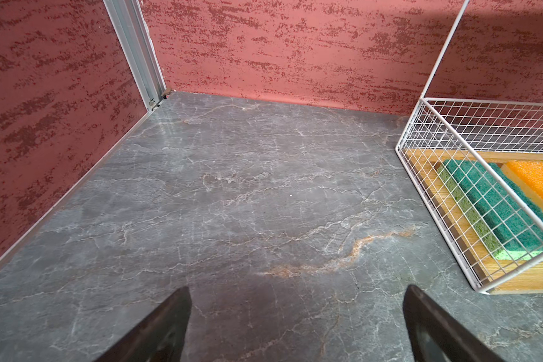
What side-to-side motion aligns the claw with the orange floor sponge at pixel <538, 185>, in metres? 0.292 m right
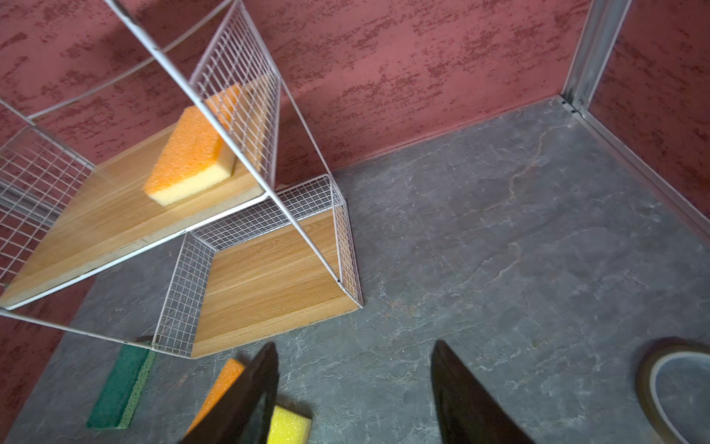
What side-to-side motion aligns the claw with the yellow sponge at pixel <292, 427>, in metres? 0.067 m left
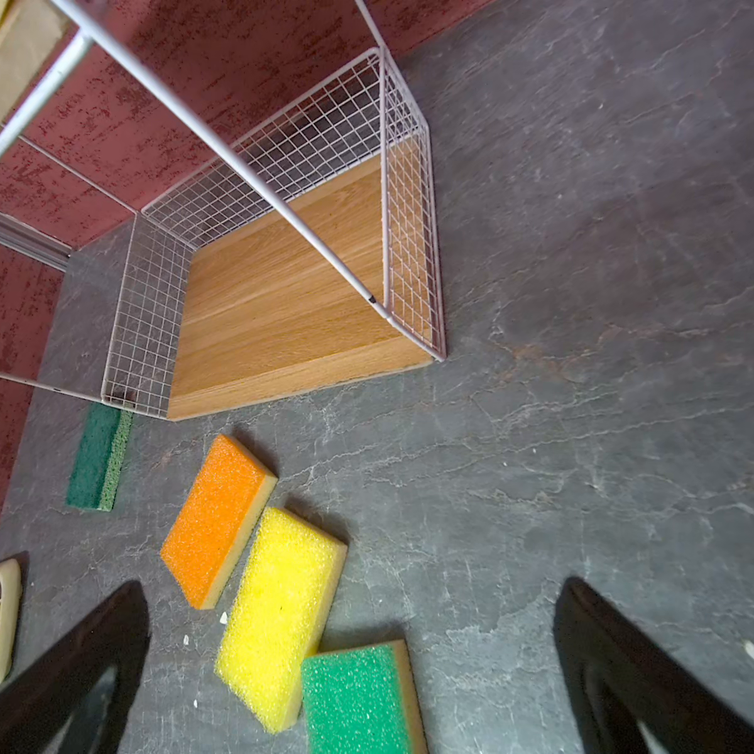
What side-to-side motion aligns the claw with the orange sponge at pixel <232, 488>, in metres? 0.089 m left
